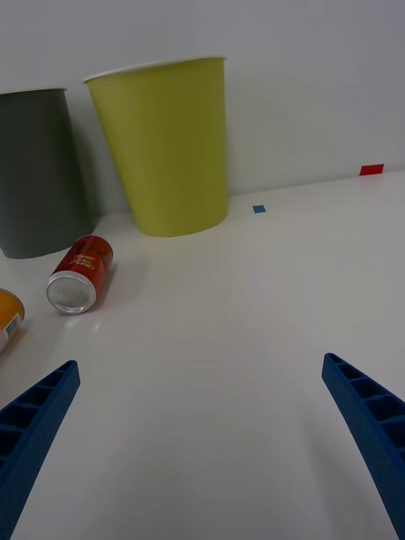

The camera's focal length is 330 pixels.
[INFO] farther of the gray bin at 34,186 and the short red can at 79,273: the gray bin
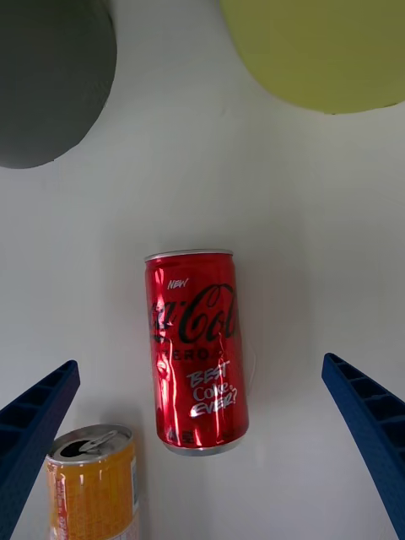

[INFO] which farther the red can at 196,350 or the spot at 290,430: the spot at 290,430
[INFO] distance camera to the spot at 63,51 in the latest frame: 0.194 m
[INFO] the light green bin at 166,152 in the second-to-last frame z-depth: 0.446 m
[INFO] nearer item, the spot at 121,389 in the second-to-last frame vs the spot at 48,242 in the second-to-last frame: the spot at 121,389 in the second-to-last frame
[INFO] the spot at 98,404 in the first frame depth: 0.244 m
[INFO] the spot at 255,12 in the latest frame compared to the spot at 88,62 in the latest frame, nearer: the spot at 255,12 in the latest frame
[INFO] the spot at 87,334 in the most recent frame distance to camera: 0.243 m
